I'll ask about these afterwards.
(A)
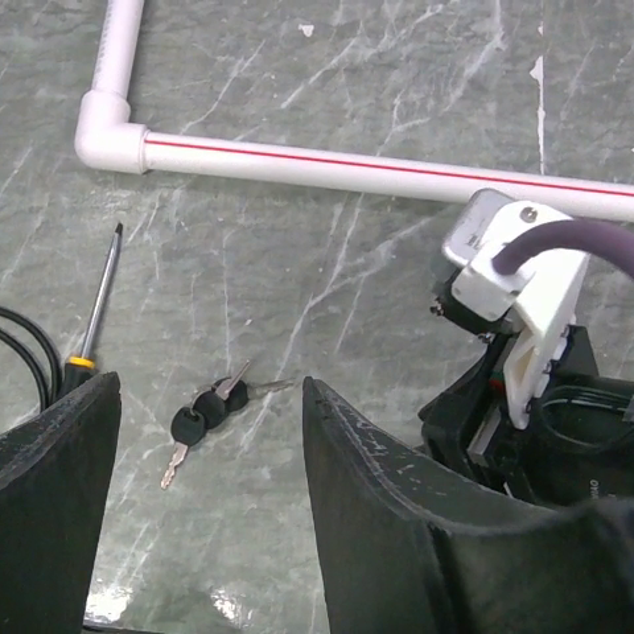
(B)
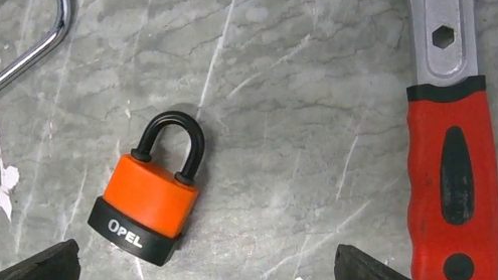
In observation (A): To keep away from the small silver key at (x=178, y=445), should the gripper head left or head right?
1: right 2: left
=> 1
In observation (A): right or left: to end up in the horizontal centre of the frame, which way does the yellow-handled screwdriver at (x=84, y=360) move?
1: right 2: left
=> 1
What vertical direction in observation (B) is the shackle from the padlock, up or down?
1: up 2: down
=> 1
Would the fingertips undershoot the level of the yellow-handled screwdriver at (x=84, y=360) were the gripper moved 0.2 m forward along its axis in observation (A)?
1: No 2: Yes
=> 1
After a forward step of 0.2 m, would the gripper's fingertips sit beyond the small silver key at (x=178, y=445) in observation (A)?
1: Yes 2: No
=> 1
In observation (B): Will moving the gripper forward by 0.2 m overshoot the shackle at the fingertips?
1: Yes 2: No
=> 1
